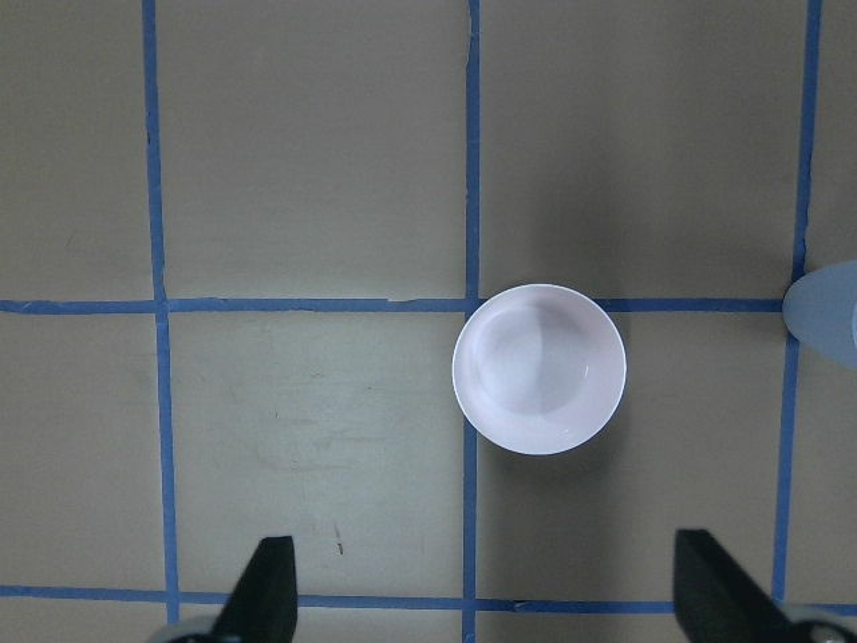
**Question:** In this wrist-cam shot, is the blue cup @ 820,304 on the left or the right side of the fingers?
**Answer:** The blue cup @ 820,304? right.

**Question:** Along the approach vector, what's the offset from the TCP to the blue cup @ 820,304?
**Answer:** Still 24.6 centimetres.

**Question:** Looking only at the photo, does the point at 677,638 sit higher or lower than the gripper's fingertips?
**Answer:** In the photo, the point at 677,638 appears lower than the gripper's fingertips.

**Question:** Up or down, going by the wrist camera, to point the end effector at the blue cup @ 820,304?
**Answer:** Camera frame says up.

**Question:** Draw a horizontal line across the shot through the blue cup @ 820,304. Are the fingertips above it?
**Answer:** No.

